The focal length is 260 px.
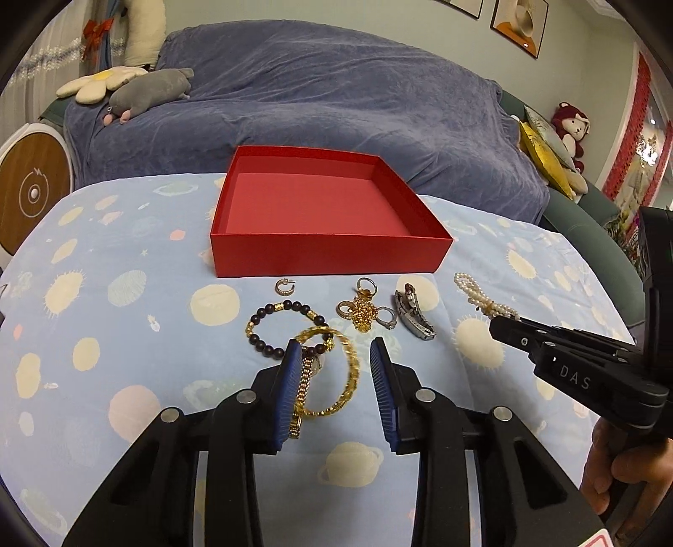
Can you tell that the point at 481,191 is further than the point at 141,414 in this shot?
Yes

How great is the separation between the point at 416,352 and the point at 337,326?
0.07m

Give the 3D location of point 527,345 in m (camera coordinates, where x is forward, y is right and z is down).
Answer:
(0.133, 0.123, 0.040)

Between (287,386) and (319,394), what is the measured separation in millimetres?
96

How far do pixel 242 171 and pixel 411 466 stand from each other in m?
0.43

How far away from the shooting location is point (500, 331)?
16.5cm

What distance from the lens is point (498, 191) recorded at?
90.3 centimetres

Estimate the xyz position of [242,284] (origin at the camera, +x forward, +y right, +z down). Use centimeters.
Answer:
(22.7, -8.7, 0.1)

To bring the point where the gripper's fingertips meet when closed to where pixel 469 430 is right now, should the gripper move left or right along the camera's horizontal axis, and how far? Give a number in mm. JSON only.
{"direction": "right", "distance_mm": 41}

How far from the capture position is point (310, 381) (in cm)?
17.8

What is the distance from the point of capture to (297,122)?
28.66 inches

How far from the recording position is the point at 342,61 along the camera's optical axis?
0.90 meters

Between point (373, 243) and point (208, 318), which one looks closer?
point (208, 318)

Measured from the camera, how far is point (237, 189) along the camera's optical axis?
340mm

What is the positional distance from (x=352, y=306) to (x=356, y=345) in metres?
0.04

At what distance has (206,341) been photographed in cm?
18.0

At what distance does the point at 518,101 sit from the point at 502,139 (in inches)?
23.40

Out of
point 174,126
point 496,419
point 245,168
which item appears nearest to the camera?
point 496,419

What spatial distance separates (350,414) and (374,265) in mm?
148

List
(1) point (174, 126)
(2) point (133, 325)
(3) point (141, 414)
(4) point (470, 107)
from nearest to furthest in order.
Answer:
(3) point (141, 414), (2) point (133, 325), (1) point (174, 126), (4) point (470, 107)

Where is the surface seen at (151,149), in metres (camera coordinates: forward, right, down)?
(0.645, -0.652, -0.467)

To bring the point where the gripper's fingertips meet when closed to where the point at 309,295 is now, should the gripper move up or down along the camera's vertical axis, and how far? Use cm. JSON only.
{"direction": "up", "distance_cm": 2.4}

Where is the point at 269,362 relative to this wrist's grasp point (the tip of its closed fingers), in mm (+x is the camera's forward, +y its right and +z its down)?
(51, -50, 23)

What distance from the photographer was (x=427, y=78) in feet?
3.33

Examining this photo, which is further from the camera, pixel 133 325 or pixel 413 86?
pixel 413 86

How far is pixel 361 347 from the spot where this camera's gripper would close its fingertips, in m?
0.08

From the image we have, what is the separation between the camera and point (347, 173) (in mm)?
424
